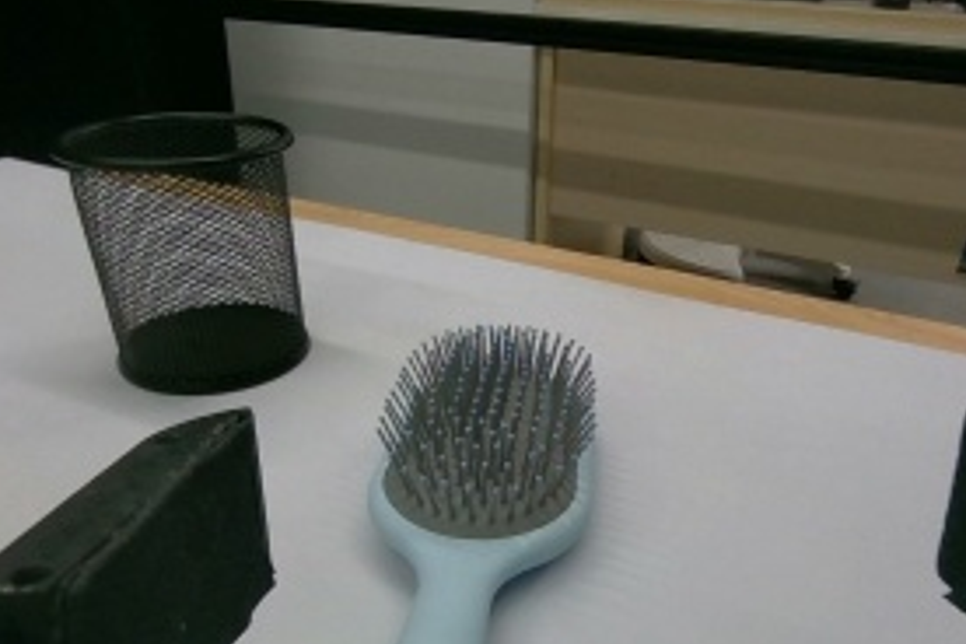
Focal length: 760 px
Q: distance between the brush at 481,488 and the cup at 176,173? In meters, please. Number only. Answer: 0.163
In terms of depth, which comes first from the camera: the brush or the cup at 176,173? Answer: brush
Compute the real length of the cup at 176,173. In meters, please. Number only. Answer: 0.125
